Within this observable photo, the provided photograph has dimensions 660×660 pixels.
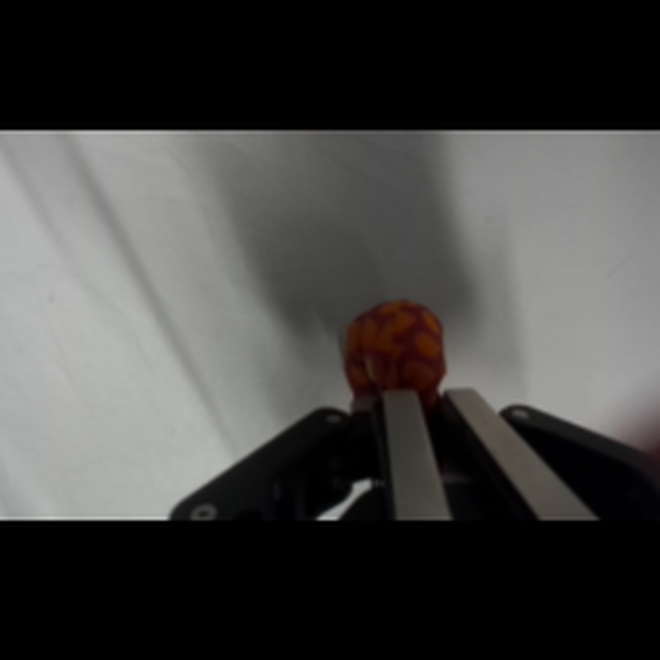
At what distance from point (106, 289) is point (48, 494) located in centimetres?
14.6

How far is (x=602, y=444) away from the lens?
0.306 ft

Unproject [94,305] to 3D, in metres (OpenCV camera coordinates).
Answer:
(-0.114, -0.012, 0.181)

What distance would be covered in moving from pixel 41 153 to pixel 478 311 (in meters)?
0.201

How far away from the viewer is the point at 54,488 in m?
0.226

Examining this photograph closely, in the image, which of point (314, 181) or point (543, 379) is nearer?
point (314, 181)

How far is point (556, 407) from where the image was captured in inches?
7.41

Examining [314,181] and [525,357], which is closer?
[314,181]

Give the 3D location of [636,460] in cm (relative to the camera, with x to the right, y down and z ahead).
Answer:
(7.1, 3.0, 8.7)

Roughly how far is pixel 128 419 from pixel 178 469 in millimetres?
40

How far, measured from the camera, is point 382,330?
0.134 metres

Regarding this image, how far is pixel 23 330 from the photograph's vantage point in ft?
0.616

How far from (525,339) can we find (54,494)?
282 millimetres

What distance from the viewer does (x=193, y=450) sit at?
210 mm

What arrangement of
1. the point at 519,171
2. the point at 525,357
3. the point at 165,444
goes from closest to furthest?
the point at 519,171
the point at 525,357
the point at 165,444

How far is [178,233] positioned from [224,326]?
0.047 meters

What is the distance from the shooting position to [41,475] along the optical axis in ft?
0.731

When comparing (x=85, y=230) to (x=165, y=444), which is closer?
(x=85, y=230)

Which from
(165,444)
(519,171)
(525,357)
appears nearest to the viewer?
(519,171)

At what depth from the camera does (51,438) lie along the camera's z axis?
21.2 cm

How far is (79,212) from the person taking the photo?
0.165 meters

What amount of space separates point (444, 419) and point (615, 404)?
128mm

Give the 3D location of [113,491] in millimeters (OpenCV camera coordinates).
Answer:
(-131, 97, 225)
